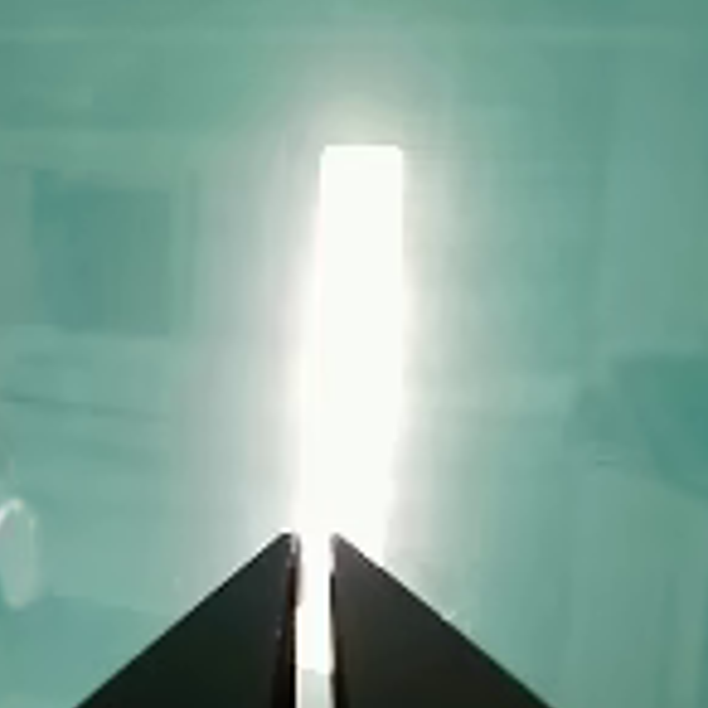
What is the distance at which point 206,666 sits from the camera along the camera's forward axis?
14.0cm

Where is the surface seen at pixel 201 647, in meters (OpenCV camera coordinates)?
(-0.020, 0.039, 0.146)

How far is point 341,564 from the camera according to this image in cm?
18.0

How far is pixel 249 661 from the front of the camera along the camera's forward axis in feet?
0.467

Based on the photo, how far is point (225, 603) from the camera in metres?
0.162

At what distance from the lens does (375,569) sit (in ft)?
0.586

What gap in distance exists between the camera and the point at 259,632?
0.501 ft

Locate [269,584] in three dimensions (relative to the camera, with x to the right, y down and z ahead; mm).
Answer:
(-13, 36, 171)

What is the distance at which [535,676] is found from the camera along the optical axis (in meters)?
0.335

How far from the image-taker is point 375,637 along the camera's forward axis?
15.1 centimetres

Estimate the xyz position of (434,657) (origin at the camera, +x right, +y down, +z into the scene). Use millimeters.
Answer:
(10, 39, 145)

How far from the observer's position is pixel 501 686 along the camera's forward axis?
138 mm
